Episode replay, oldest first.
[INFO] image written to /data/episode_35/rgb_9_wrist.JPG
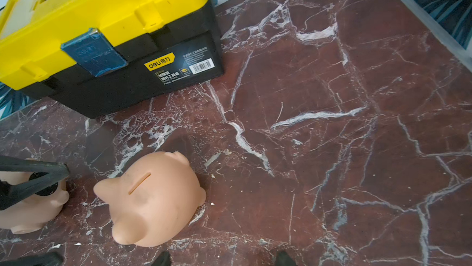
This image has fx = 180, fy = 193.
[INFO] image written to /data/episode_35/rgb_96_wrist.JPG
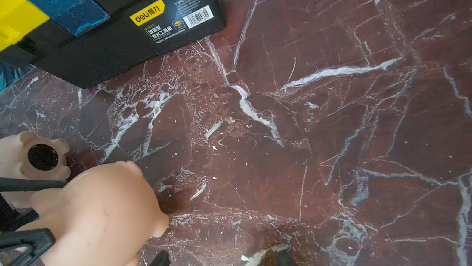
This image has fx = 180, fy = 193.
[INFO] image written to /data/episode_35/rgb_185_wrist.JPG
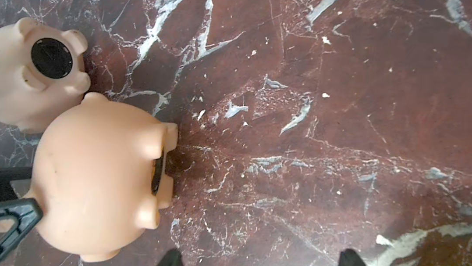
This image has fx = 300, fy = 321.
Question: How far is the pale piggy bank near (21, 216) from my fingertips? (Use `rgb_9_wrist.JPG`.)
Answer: 39.1 cm

